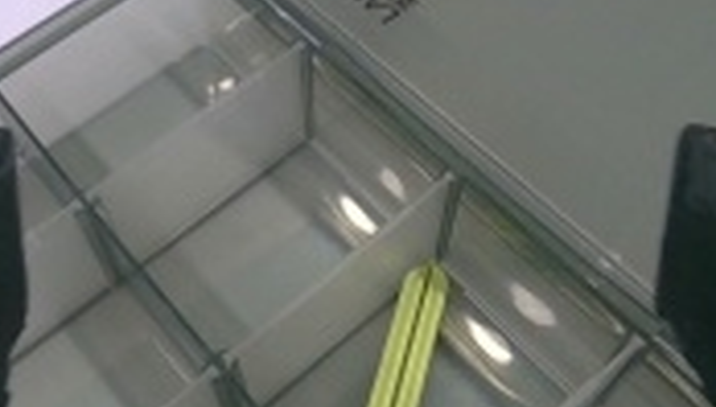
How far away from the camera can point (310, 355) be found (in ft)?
0.673

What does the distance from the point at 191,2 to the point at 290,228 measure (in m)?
0.068

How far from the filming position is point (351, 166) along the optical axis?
240 mm

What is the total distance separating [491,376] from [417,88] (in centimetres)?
7.9

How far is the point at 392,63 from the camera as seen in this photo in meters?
0.246

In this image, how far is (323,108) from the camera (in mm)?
234

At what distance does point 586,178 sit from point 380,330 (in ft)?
0.221

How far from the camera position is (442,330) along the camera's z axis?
217 mm

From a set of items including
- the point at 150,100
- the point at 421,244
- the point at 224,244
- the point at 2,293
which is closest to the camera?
the point at 2,293

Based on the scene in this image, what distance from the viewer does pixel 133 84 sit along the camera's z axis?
248 mm

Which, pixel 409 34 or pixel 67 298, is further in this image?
pixel 409 34

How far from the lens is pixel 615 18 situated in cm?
26.1

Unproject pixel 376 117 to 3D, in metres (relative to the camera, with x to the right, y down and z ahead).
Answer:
(0.004, -0.020, 0.208)

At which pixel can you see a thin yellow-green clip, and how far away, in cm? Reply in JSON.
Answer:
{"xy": [401, 404], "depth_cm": 19.9}

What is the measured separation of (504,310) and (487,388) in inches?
0.74

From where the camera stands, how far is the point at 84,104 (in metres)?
0.239

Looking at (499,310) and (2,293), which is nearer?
(2,293)

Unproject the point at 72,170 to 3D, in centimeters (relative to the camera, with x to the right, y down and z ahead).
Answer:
(-7.9, -0.9, 23.9)
